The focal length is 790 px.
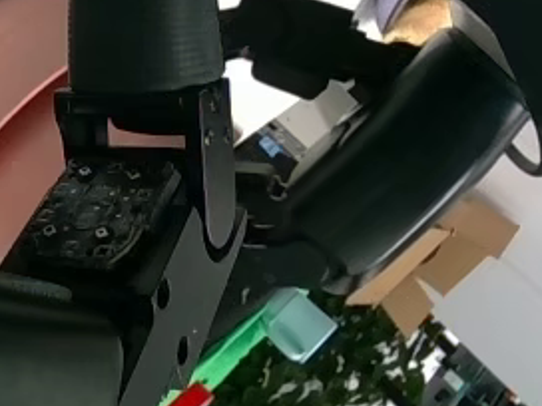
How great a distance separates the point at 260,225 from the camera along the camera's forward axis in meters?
0.275

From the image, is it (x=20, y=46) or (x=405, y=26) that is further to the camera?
(x=405, y=26)

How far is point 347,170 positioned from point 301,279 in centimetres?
4.1

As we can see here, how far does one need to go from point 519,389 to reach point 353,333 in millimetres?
1706

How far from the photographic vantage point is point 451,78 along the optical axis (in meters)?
0.256

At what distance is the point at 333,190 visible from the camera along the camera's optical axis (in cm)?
26.3

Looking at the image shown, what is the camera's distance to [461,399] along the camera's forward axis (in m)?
4.502

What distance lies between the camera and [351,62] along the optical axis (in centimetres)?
28.1

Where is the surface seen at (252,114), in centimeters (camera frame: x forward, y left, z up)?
(71.9, 1.8, 8.1)

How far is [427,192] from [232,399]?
3808 millimetres

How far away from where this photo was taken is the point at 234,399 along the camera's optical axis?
3.934 meters

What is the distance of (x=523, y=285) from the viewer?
2.362 metres

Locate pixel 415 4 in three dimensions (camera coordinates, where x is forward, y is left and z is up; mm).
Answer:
(738, -131, 183)

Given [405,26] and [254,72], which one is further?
[405,26]

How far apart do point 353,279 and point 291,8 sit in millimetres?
97

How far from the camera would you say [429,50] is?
26.6 centimetres

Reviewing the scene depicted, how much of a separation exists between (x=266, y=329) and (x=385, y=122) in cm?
91.8

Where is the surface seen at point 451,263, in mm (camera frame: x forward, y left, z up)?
(2362, -501, -167)

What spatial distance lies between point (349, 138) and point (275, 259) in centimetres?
4.8

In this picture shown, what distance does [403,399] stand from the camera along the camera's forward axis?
14.701 ft
